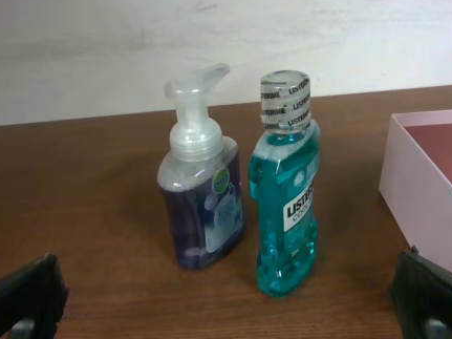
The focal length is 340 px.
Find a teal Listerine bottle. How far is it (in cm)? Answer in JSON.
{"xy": [284, 161], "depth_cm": 21.1}
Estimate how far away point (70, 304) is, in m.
0.287
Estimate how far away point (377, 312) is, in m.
0.257
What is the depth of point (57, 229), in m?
0.371
